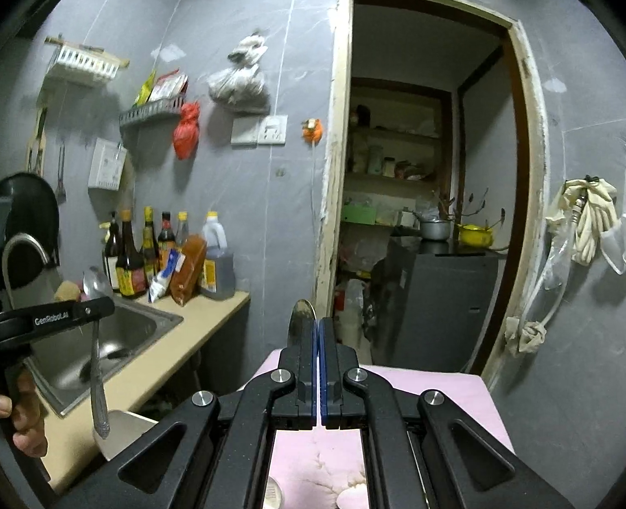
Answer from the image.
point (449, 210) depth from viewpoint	174.9 centimeters
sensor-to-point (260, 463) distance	4.3 centimeters
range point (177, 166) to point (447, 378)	98.3 centimeters
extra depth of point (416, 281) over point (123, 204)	32.7 centimeters
